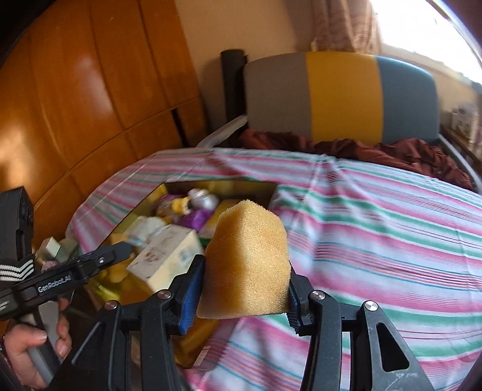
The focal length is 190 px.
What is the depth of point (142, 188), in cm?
52.8
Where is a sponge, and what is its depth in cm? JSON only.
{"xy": [247, 262], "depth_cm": 8.0}
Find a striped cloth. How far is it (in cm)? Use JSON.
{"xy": [377, 226], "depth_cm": 23.4}
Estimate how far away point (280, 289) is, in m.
0.080
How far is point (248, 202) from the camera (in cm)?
10.4
